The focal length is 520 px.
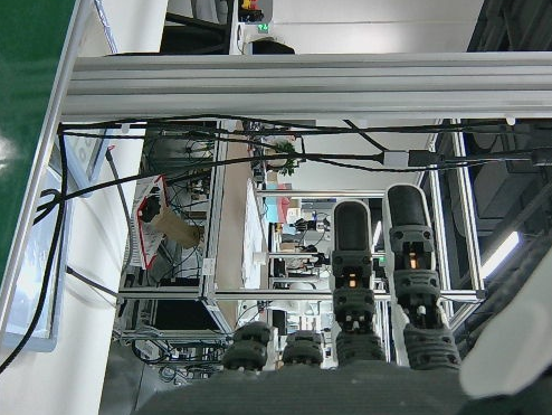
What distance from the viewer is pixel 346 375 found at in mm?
95

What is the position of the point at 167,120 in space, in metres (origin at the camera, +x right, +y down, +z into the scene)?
(-0.106, -0.085, 0.514)

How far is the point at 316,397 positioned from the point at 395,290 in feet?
0.389

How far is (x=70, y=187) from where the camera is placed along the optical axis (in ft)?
2.594

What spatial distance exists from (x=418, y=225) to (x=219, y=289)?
6.938 ft

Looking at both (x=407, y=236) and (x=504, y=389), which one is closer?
(x=504, y=389)

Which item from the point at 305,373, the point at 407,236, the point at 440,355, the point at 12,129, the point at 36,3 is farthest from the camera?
the point at 36,3

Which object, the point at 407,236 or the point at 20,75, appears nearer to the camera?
the point at 407,236

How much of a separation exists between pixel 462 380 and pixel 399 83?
1.448 feet

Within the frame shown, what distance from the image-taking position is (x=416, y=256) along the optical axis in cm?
21.0

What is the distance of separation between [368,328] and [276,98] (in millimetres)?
334

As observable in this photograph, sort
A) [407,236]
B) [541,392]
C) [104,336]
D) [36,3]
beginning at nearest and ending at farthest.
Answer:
[541,392], [407,236], [36,3], [104,336]

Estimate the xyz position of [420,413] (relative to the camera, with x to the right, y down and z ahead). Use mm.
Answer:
(24, 34, 83)

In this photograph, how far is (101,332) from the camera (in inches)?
42.39

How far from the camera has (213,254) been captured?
7.298 ft

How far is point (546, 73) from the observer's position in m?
0.480

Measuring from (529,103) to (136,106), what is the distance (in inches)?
14.65

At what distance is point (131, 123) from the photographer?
52.1 centimetres

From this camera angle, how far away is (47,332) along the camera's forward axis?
79.6cm

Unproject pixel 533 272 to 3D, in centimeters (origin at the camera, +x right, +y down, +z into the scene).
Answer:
(4.0, 1.0, 7.9)

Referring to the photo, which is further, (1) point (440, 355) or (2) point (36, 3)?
(2) point (36, 3)

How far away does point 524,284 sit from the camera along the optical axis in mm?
79
